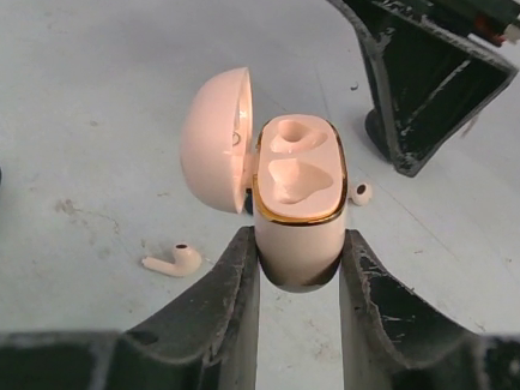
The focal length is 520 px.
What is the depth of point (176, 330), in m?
0.079
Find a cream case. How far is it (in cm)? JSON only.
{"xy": [290, 169], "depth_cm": 13.2}
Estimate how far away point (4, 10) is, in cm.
40.5
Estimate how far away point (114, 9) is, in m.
0.436
